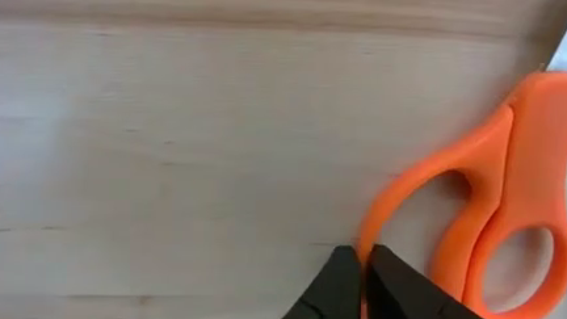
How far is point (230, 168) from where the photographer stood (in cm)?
10.3

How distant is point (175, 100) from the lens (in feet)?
0.324

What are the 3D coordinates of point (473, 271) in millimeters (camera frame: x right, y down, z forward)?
(50, 29, 106)

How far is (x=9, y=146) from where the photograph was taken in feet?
0.331

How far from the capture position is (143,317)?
0.372 ft

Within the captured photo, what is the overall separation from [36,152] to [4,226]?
0.068ft

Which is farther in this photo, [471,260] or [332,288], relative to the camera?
[471,260]

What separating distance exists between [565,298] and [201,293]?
0.345 feet

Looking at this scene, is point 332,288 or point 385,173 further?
point 385,173

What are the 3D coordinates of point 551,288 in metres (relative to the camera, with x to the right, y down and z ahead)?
(0.075, 0.036, 0.109)

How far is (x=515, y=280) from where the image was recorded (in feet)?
0.372

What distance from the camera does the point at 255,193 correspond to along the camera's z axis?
10.5 cm

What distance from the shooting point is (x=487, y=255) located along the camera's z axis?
0.344 ft

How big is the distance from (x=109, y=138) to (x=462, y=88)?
0.083 meters

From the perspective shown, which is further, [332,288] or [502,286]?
[502,286]

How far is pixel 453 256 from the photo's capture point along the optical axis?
10.4cm

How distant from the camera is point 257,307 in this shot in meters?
0.114

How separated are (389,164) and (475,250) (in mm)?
33

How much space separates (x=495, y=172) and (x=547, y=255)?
37 millimetres

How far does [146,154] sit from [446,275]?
0.080 meters

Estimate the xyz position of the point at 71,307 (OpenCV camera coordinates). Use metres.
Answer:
(-0.055, 0.039, 0.112)
